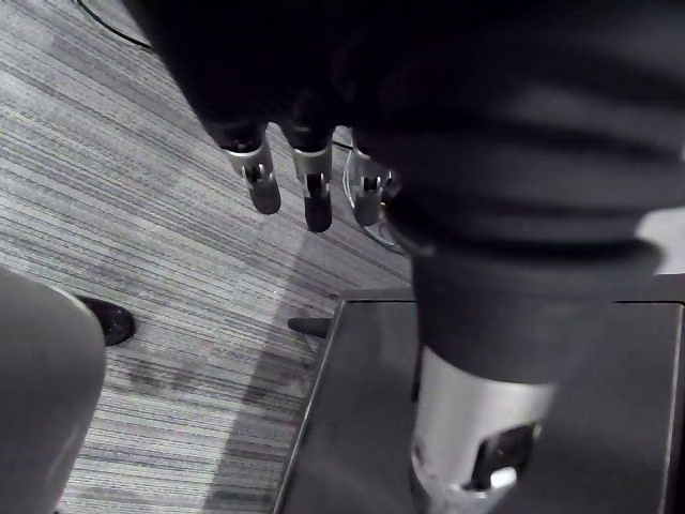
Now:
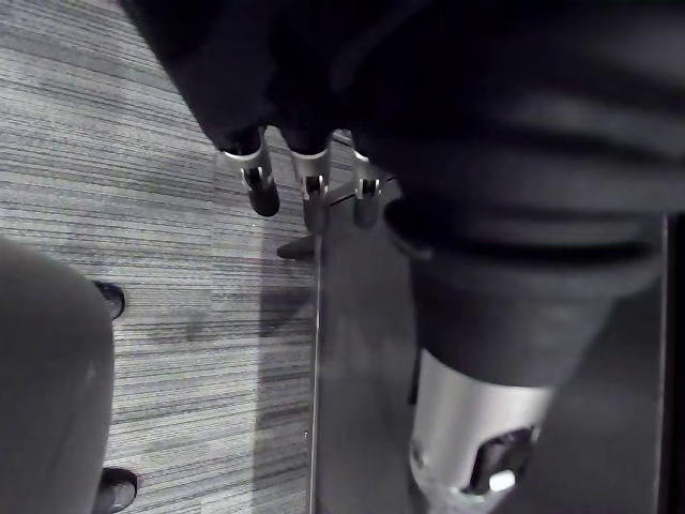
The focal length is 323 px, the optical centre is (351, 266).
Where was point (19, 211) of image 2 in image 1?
[73, 226]
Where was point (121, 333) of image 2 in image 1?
[113, 362]
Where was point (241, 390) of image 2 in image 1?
[204, 457]
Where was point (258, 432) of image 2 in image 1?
[206, 510]
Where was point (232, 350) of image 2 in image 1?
[211, 410]
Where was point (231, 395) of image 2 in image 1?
[192, 460]
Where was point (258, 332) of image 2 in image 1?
[242, 398]
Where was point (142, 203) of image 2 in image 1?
[184, 248]
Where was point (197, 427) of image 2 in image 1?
[145, 485]
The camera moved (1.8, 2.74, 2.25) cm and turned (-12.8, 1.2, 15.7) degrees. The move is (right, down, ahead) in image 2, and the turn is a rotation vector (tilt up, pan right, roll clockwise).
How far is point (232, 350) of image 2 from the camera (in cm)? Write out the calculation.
In image 1: (211, 410)
Lens distortion: small
With the camera's turn undone = (211, 410) rotated by (12.8, -1.2, -15.7) degrees = (246, 362)
Shift in x = 246 − 232 = 14 px
Pixels from centre = 246 − 351 = -105 px
Depth = (focal length × move right − pixels from centre × move ahead) / shift = (323 × 1.8 − (-105) × 2.25) / 14 = (581.4 − (-236.25)) / 14 = 817.65 / 14 = 58.4 cm
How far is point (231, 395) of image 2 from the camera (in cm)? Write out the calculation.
In image 1: (192, 460)
Lens distortion: small
With the camera's turn undone = (192, 460) rotated by (12.8, -1.2, -15.7) degrees = (245, 406)
Shift in x = 245 − 231 = 14 px
Pixels from centre = 245 − 351 = -106 px
Depth = (focal length × move right − pixels from centre × move ahead) / shift = (323 × 1.8 − (-106) × 2.25) / 14 = (581.4 − (-238.5)) / 14 = 819.9 / 14 = 58.6 cm
